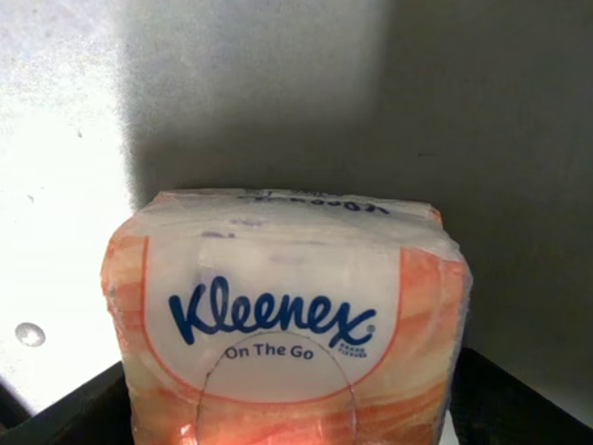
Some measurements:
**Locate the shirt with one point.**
Not found

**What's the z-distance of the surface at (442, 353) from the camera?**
0.067 meters

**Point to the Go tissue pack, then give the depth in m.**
(293, 325), 0.065 meters

